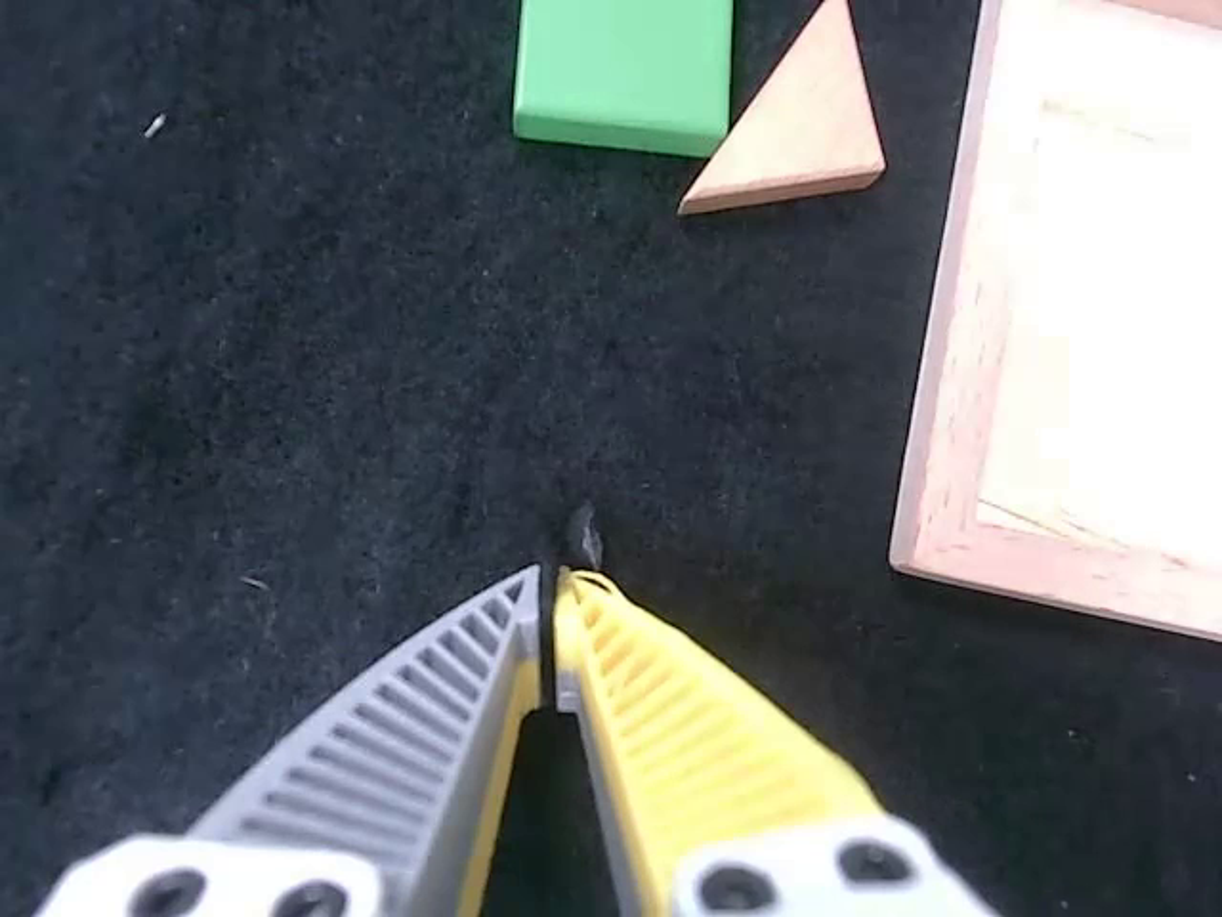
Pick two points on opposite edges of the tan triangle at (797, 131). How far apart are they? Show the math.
True span: about 2.4 cm
Edges: (753, 100), (870, 183)
Span in the image = sqrt((870 - 753)^2 + (183 - 100)^2) = 143 px
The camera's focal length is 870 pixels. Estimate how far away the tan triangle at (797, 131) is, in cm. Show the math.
Depth = focal length * true span / span in the image = 870 * 2.4 / 143 = 14.6 cm
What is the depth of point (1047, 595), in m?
0.139
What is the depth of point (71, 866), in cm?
12.8
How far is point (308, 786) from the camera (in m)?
0.085
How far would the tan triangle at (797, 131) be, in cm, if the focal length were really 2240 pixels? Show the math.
Depth = focal length * true span / span in the image = 2240 * 2.4 / 143 = 37.6 cm
